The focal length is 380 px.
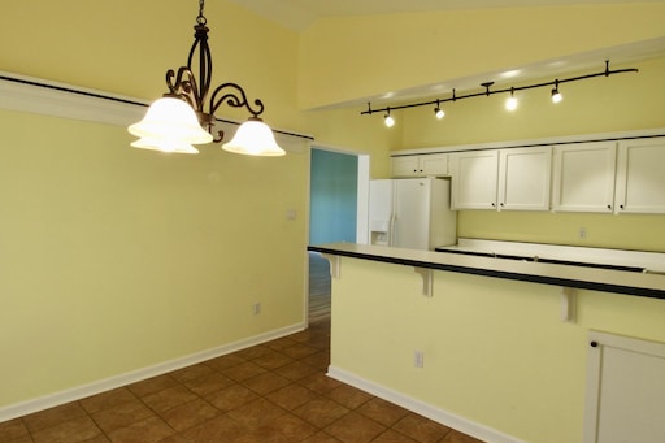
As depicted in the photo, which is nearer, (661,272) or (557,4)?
(557,4)

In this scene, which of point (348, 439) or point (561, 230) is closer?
point (348, 439)

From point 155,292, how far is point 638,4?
12.8ft

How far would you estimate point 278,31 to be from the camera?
4129 mm

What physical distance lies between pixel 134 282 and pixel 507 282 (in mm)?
2831

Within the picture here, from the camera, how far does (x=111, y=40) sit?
304 cm

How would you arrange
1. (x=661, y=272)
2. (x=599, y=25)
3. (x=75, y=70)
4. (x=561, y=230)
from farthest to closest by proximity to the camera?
(x=561, y=230)
(x=661, y=272)
(x=75, y=70)
(x=599, y=25)

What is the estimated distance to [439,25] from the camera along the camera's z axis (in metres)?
2.97

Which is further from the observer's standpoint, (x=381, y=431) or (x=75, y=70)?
(x=75, y=70)

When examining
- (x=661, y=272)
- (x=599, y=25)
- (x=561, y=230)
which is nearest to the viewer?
(x=599, y=25)

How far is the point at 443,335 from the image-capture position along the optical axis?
2538mm

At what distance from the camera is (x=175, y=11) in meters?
3.35

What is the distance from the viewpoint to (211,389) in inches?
121

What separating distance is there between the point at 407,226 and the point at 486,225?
1.11 metres

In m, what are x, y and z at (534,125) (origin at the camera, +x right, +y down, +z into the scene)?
(2.55, -1.21, 4.73)

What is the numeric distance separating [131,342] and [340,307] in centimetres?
173

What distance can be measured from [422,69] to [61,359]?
11.5ft

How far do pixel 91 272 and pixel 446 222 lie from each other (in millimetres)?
4032

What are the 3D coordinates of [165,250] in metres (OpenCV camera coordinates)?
(-1.42, 0.25, 3.37)

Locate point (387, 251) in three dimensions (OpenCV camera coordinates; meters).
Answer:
(0.42, 0.23, 2.88)

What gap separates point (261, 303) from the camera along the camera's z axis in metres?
4.09

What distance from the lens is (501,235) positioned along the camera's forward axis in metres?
5.02

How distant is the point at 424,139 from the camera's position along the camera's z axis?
5.78 meters
